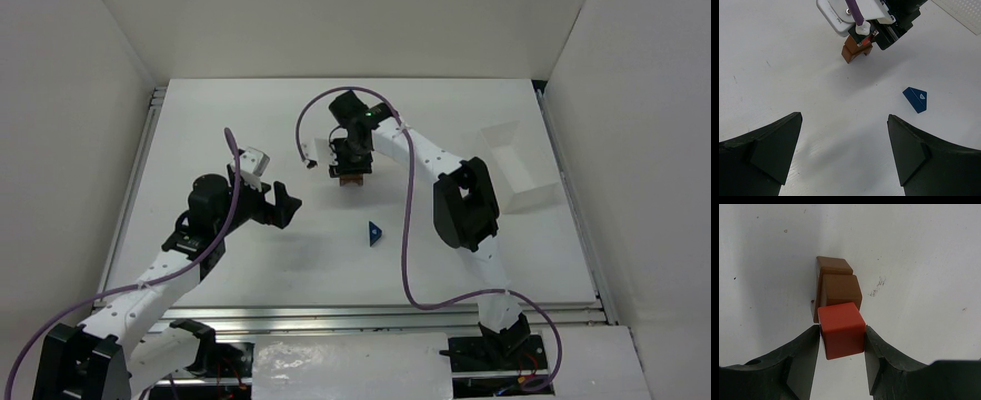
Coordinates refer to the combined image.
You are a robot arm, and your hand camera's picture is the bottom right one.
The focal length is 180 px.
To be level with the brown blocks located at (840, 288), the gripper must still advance 24 millimetres.
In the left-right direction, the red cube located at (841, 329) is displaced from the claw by 2 millimetres right.
